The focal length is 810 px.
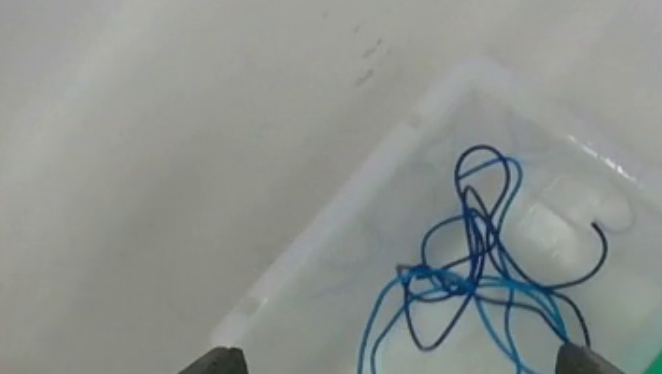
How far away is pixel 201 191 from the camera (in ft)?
1.304

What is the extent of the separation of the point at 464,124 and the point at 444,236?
60mm

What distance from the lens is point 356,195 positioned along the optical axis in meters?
0.290

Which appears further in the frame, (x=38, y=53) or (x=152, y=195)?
(x=38, y=53)

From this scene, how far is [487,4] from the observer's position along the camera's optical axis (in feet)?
1.301

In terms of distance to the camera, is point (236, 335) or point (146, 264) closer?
point (236, 335)

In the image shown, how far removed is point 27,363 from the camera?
386mm

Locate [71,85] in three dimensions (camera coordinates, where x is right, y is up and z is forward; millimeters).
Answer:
(-134, 52, 442)

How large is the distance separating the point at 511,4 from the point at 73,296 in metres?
0.252

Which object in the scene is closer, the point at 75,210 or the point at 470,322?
the point at 470,322

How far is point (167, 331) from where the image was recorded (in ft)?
1.225

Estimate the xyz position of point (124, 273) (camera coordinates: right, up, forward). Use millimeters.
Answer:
(-97, -42, 391)

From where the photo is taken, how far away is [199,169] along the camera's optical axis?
0.403 metres

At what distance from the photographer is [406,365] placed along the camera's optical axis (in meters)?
0.334

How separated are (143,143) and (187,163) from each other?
2.8cm

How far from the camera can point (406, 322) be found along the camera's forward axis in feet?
1.119

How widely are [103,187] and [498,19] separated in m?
0.210
